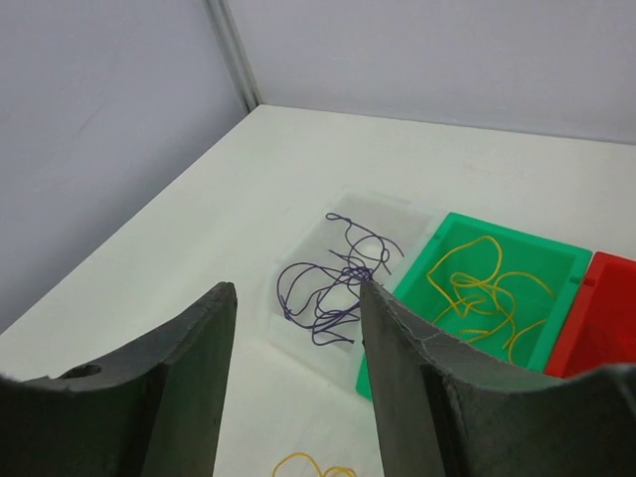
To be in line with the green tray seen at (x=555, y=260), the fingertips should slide 210 millimeters right.
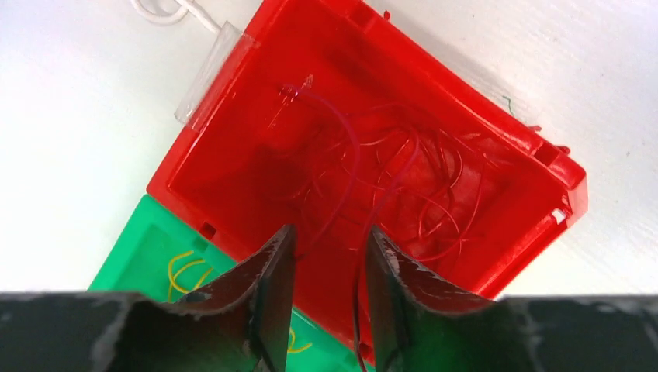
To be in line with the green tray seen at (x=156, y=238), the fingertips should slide 85 millimeters left.
